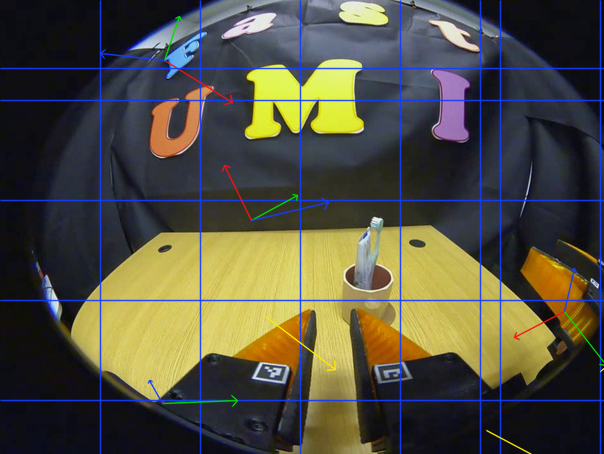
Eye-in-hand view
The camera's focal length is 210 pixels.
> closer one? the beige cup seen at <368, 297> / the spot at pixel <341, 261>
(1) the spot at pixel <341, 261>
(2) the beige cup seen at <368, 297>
2
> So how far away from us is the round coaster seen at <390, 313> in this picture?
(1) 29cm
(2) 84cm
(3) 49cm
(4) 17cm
1
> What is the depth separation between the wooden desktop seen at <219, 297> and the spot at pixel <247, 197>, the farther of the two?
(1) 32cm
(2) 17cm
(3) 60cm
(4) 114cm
2
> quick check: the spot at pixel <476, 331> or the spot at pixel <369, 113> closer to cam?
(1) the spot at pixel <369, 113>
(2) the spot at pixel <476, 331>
2
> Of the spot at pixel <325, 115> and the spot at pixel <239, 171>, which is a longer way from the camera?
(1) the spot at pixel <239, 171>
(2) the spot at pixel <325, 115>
1
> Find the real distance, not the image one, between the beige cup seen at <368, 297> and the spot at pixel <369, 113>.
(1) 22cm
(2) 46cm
2
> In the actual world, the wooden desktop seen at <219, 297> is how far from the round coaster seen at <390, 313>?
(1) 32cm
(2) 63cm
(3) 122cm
1
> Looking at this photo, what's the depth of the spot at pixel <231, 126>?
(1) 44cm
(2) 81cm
1
